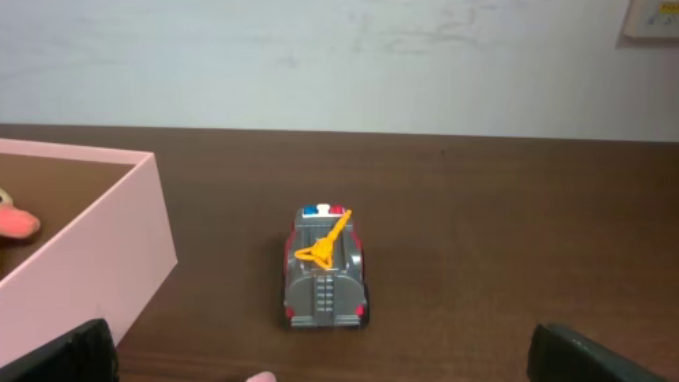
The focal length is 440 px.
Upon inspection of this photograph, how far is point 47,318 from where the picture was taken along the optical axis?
8.97 inches

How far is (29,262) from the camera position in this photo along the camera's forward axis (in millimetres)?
214

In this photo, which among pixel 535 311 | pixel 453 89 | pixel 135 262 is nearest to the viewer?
pixel 135 262

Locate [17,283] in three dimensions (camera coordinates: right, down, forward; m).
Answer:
(-0.155, 0.044, 0.207)

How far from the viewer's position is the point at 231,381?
277 millimetres

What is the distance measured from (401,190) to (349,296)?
8.78 inches

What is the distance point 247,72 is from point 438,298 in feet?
1.286

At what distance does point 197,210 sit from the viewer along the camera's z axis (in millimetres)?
443

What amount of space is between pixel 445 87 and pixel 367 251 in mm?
296

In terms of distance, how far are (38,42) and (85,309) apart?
18.89 inches

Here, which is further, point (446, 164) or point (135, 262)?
point (446, 164)

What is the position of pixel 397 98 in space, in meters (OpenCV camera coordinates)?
(0.078, -0.125, 0.598)

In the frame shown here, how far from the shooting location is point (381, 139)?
60.2 centimetres

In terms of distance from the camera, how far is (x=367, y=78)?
0.584 metres

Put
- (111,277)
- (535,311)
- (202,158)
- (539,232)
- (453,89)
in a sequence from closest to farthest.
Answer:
(111,277) < (535,311) < (539,232) < (202,158) < (453,89)

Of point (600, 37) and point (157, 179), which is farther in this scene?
point (600, 37)

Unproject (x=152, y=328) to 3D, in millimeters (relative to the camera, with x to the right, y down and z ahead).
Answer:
(-133, 97, 312)

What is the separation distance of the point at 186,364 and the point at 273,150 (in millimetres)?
327

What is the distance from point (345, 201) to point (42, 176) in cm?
27.2

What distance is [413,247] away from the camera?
401mm

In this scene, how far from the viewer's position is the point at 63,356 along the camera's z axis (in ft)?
0.245

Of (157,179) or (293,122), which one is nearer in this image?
(157,179)

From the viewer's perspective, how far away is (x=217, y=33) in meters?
0.558
